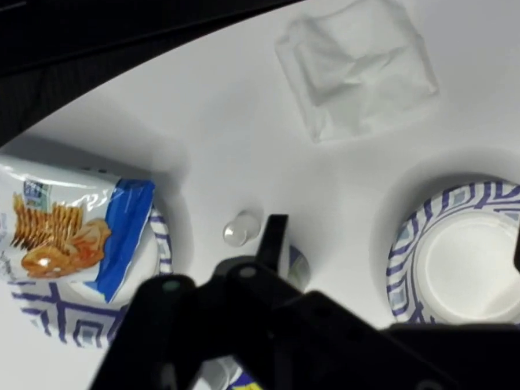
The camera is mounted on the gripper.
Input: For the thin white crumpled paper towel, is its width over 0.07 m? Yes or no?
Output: Yes.
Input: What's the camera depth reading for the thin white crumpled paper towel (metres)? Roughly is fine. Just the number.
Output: 0.36
